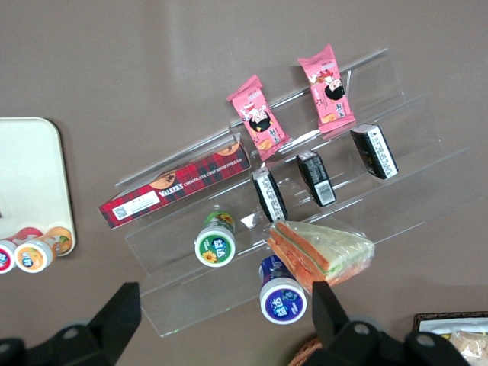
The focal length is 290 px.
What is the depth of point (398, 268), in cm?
58.9
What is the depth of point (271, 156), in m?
0.530
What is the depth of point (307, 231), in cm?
37.2
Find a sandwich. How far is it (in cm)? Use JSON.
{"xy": [320, 251], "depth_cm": 32.4}
